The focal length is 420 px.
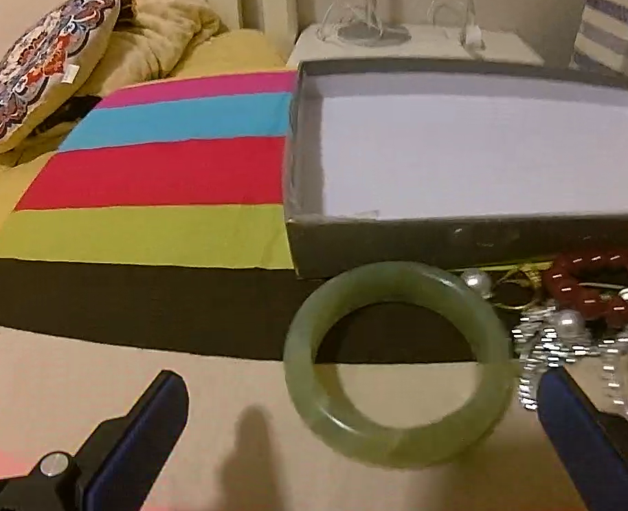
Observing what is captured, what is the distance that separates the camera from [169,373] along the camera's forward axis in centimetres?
10.9

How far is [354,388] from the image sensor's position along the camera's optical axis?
0.462 ft

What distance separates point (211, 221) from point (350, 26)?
70.3 centimetres

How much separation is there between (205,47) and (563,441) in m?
0.87

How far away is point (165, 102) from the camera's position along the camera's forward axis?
31.1 centimetres

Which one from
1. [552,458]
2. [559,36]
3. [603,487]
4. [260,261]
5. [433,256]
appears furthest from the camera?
[559,36]

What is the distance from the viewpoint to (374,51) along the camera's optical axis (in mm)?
649

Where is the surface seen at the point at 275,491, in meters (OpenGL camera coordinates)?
(-0.014, -0.076, -0.122)

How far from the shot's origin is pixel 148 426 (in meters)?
0.09

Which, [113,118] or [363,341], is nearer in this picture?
[363,341]

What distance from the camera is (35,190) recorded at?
0.27m

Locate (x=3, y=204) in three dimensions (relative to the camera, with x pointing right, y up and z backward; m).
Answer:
(-0.540, 0.085, -0.583)

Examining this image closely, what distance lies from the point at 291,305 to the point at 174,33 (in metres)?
0.76

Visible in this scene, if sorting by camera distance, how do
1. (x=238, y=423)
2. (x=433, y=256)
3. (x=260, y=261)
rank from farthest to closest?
1. (x=260, y=261)
2. (x=433, y=256)
3. (x=238, y=423)

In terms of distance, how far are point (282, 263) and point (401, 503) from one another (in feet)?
0.36

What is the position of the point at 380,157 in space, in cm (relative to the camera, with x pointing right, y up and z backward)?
(3.5, 5.2, -22.1)

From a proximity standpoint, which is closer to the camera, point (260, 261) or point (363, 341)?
point (363, 341)

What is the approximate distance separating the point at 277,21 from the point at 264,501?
98.1 cm

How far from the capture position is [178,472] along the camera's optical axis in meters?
0.13

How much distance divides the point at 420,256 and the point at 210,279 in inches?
3.58

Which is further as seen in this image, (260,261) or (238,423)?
(260,261)

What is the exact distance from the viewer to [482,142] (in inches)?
8.66

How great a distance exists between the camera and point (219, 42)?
763 millimetres
